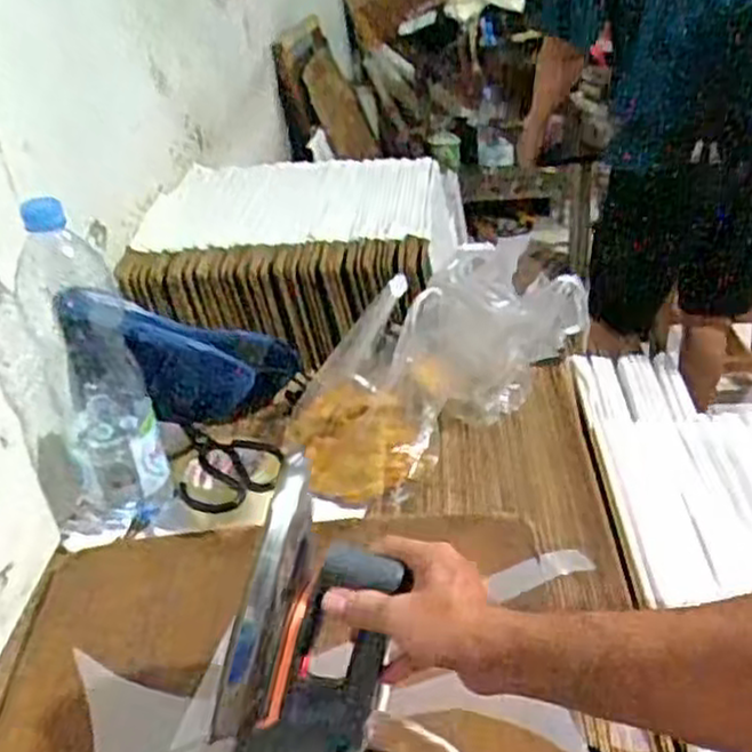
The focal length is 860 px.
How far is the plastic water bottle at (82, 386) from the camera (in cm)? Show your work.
Endpoints: (48, 196), (127, 529)
True size: about 33.2 cm
Apparent size = sqrt((127 - 48)^2 + (529 - 196)^2) = 342 px
Distance = focal length * true size / apparent size = 860 * 33.2 / 342 = 83.5 cm
